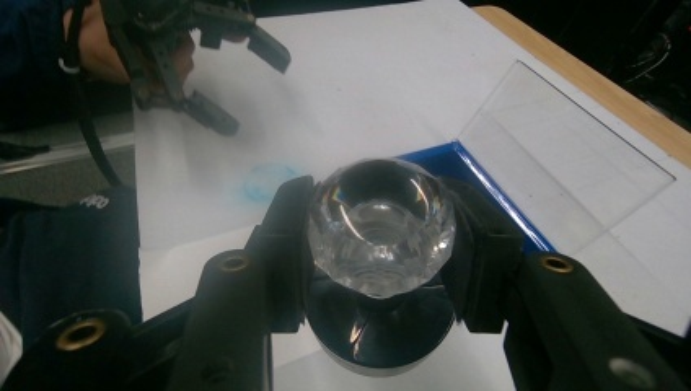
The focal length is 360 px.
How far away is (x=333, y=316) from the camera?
9.3 cm

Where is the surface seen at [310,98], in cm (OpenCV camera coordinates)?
(-3.7, -10.3, 37.8)

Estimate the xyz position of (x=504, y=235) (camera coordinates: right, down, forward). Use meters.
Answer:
(0.034, 0.009, 0.075)

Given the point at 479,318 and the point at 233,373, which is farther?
the point at 479,318

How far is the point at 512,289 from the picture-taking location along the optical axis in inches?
2.95

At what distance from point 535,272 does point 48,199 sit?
1342 millimetres

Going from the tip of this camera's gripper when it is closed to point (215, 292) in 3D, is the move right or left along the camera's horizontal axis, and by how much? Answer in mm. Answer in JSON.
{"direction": "left", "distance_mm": 32}

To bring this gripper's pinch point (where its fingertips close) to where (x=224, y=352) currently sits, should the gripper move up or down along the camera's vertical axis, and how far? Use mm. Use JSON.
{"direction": "down", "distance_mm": 16}

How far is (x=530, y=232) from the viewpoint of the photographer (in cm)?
26.6

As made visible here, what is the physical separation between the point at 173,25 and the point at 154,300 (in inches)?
7.85

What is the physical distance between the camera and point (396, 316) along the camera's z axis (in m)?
0.092

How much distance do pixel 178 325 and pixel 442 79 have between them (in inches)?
16.53

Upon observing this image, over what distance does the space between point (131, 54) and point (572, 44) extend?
1561 millimetres

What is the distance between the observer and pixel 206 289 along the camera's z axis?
6.4 centimetres

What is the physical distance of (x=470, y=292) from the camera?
3.19 inches

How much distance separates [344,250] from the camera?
0.084 meters

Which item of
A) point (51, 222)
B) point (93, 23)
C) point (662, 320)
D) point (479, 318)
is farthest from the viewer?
point (51, 222)

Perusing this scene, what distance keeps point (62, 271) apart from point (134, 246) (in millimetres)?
49

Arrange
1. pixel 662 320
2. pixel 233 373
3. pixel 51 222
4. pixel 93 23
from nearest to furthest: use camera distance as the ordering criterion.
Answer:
pixel 233 373, pixel 662 320, pixel 93 23, pixel 51 222

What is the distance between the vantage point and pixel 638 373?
0.046 meters

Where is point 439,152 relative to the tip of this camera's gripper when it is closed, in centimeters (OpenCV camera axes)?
(7.6, -4.5, 20.6)

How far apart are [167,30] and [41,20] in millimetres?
111

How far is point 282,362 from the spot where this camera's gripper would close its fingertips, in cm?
14.3

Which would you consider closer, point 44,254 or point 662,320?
point 662,320

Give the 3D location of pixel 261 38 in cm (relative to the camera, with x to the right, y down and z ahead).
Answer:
(-7.0, -13.2, 29.7)

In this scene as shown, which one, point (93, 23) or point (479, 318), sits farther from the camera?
point (93, 23)

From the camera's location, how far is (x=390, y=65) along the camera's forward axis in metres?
0.432
